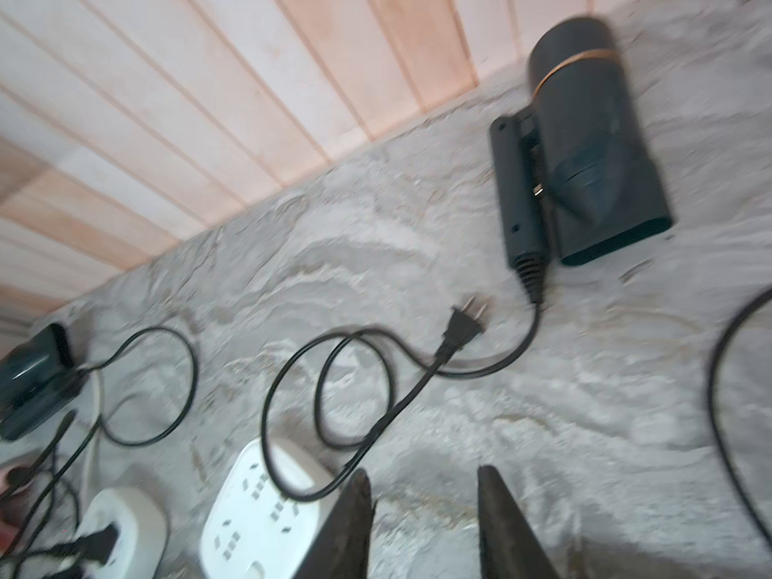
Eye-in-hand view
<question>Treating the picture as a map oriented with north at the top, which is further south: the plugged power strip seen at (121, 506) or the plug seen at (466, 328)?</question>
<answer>the plugged power strip</answer>
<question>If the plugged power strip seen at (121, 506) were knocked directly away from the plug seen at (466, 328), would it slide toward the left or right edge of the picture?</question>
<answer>left</answer>
